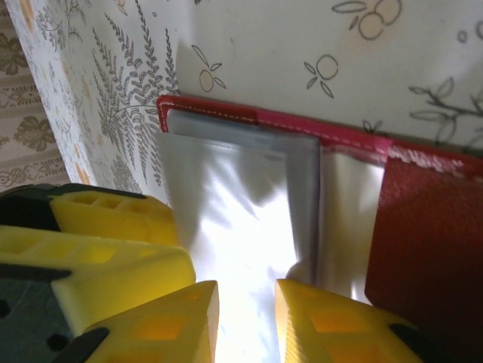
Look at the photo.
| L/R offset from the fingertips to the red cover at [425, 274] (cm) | 3.7 right |
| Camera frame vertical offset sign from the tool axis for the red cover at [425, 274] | up |
